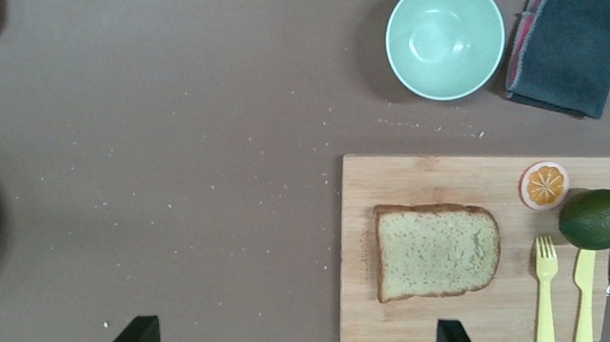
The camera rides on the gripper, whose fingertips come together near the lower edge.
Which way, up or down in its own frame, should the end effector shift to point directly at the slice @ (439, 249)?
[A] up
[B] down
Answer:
[B] down
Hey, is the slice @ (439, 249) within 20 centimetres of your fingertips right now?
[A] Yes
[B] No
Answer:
[B] No
